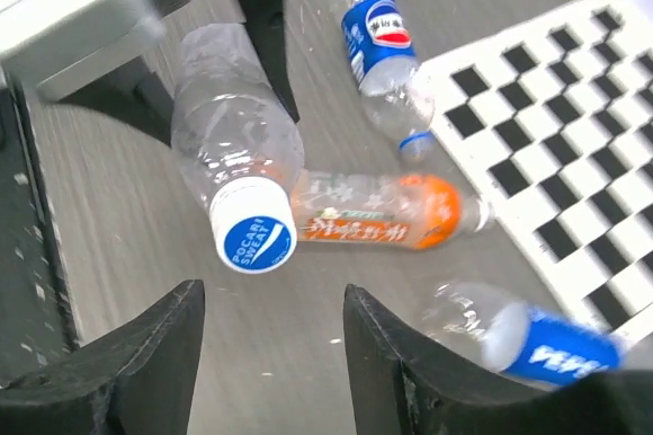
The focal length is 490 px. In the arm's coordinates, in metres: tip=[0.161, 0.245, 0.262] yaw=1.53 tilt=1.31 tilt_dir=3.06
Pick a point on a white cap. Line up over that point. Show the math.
White cap: pixel (249, 211)
Where the gripper would land: (222, 392)
Gap right in the image ≈ -0.006 m (as if seen from straight overhead; perspective puts the point's pixel right of the landing spot)
Gap up in the image ≈ 0.032 m
Image right, in the arm's axes = (cos(yaw), sin(yaw)) = (cos(1.53), sin(1.53)) = (0.041, 0.999)
Image up, in the arm's axes = (-sin(yaw), cos(yaw)) = (-0.999, 0.041)
Move = gap right × image right + gap up × image up = -0.006 × (0.041, 0.999) + 0.032 × (-0.999, 0.041) = (-0.032, -0.005) m
Target = tip + move = (0.161, 0.245) + (-0.032, -0.005) = (0.129, 0.240) m
Distance to move = √((-0.032)² + (-0.005)²) = 0.032 m
Lined up before the move (within 0.02 m)? 0.032 ≥ 0.02, so no
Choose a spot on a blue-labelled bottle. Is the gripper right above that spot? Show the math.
Blue-labelled bottle: pixel (518, 338)
Where the gripper would land: (222, 392)
Gap right in the image ≈ 0.211 m
Gap up in the image ≈ 0.034 m
Image right, in the arm's axes = (cos(yaw), sin(yaw)) = (cos(1.53), sin(1.53)) = (0.041, 0.999)
Image up, in the arm's axes = (-sin(yaw), cos(yaw)) = (-0.999, 0.041)
Move = gap right × image right + gap up × image up = 0.211 × (0.041, 0.999) + 0.034 × (-0.999, 0.041) = (-0.025, 0.212) m
Target = tip + move = (0.161, 0.245) + (-0.025, 0.212) = (0.136, 0.457) m
Distance to move = √((-0.025)² + 0.212²) = 0.213 m
Lined up (within 0.02 m)? 0.213 ≥ 0.02, so no
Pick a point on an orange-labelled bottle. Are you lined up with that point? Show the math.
Orange-labelled bottle: pixel (405, 211)
Where the gripper would land: (222, 392)
Gap right in the image ≈ 0.134 m
Gap up in the image ≈ 0.133 m
Image right, in the arm's axes = (cos(yaw), sin(yaw)) = (cos(1.53), sin(1.53)) = (0.041, 0.999)
Image up, in the arm's axes = (-sin(yaw), cos(yaw)) = (-0.999, 0.041)
Move = gap right × image right + gap up × image up = 0.134 × (0.041, 0.999) + 0.133 × (-0.999, 0.041) = (-0.127, 0.139) m
Target = tip + move = (0.161, 0.245) + (-0.127, 0.139) = (0.034, 0.384) m
Distance to move = √((-0.127)² + 0.139²) = 0.188 m
Lined up (within 0.02 m)? 0.188 ≥ 0.02, so no
